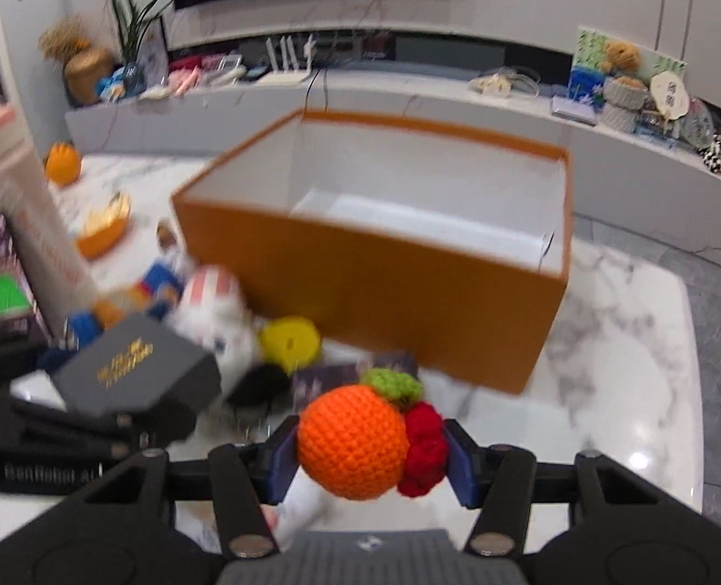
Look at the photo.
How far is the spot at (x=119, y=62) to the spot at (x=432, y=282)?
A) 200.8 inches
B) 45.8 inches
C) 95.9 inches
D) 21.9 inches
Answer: C) 95.9 inches
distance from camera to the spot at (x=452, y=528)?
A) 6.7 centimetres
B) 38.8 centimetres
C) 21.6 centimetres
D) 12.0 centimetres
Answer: C) 21.6 centimetres
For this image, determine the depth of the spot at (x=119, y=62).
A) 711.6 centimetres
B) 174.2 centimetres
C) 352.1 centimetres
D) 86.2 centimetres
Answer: B) 174.2 centimetres
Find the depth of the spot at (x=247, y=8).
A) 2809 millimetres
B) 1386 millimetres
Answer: B) 1386 millimetres
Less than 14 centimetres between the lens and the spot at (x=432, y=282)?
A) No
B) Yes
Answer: A) No
